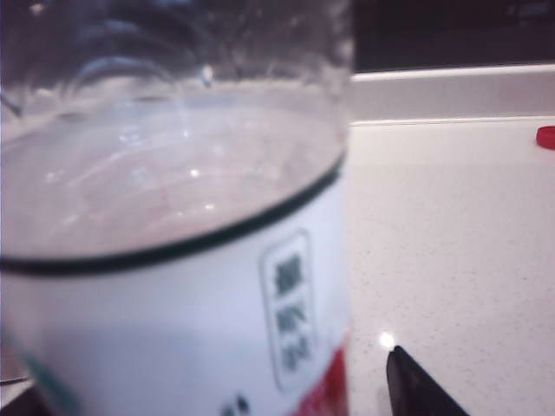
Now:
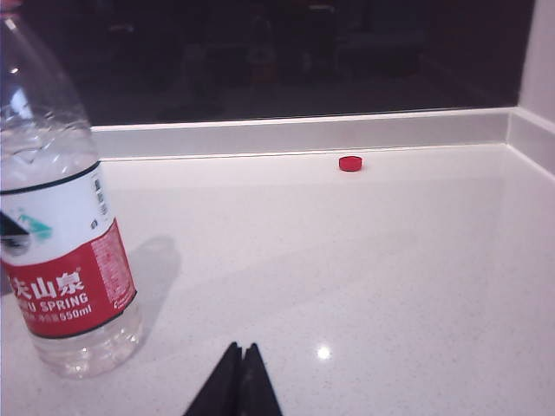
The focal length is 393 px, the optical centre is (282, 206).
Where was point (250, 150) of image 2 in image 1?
[378, 119]
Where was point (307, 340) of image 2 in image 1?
out of view
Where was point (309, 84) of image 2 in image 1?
[474, 23]
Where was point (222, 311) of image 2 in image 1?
out of view
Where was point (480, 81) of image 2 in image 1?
out of view
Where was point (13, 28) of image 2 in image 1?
out of view
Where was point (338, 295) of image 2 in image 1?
out of view
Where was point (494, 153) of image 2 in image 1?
out of view
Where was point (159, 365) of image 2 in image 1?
out of view
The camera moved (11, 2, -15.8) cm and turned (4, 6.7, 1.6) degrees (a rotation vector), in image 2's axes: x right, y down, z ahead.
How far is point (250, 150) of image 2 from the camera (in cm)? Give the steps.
In image 1: (378, 119)
Lens distortion: small
Without the rotation = (378, 119) rotated by (-4, -6.7, -1.6) degrees = (328, 147)
Parallax in x = 328 − 250 = 78 px
Pixels from centre = 328 − 282 = 46 px
Depth = (focal length × move right − pixels from centre × move ahead) ÷ parallax = (393 × 11 − 46 × (-15.8)) ÷ 78 = (4323 − (-726.8)) ÷ 78 = 5049.8 ÷ 78 = 64.7 cm
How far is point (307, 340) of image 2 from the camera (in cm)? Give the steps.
In image 1: out of view, so can't triangulate
Depth ≈ 26.4 cm
